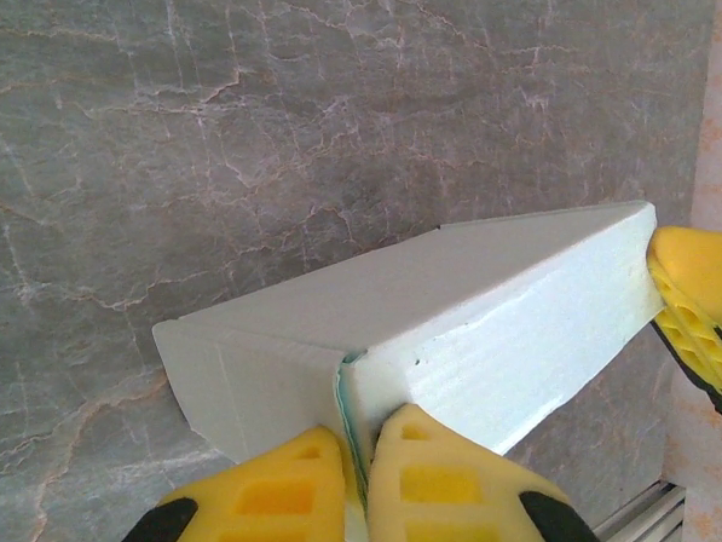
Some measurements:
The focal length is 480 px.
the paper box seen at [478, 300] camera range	10.7 cm
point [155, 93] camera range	15.2 cm
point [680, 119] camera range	47.8 cm
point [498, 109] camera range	27.4 cm
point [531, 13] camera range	28.7 cm
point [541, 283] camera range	12.1 cm
